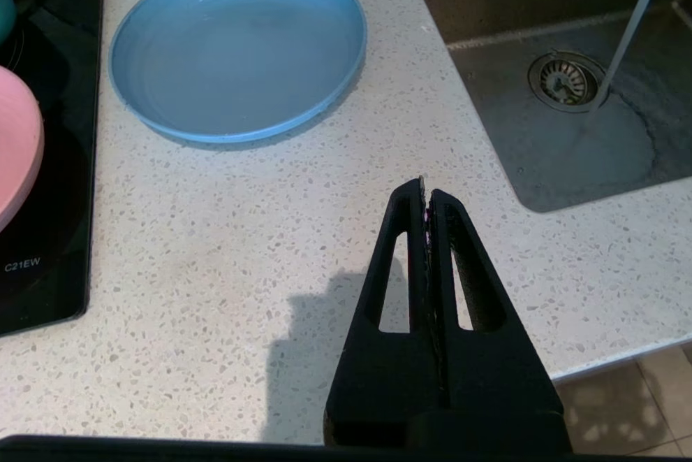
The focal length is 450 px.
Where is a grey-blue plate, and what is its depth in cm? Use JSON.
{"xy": [239, 45], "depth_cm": 37.8}
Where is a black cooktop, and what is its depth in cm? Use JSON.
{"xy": [18, 289], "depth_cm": 28.4}
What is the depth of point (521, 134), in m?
0.607
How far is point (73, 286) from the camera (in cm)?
28.6
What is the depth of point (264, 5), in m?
0.396
